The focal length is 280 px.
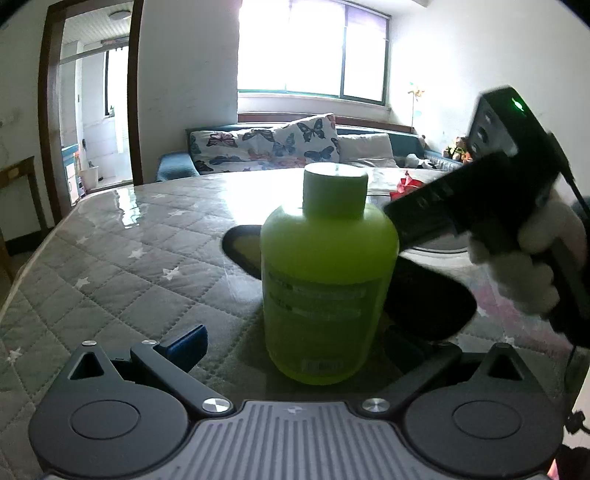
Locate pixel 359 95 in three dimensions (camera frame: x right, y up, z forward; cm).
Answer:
(73.9, 196.3, 274.5)

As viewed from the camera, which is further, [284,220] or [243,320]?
[243,320]

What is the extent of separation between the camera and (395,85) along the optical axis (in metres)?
2.620

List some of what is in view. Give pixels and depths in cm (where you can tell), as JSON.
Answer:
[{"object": "bright window", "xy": [313, 48]}, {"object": "green bottle", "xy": [328, 273], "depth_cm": 11.2}, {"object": "sofa", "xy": [295, 147], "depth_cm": 181.9}]

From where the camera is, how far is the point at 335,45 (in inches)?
91.25

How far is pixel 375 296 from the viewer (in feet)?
0.407

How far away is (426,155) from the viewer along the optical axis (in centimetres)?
242.3

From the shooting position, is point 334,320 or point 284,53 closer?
point 334,320

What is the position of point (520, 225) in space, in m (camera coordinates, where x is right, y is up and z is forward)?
(0.131, 0.021, 0.120)

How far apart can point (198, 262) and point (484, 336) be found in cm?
27.4

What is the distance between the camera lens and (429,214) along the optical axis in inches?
5.41

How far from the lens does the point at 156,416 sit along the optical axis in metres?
0.051

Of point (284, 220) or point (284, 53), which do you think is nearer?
point (284, 220)

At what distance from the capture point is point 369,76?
2653mm

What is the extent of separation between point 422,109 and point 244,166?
2.075 m

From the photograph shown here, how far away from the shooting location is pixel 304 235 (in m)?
0.114

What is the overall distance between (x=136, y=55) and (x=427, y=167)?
2.550m

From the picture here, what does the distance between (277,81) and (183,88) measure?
121.1 centimetres
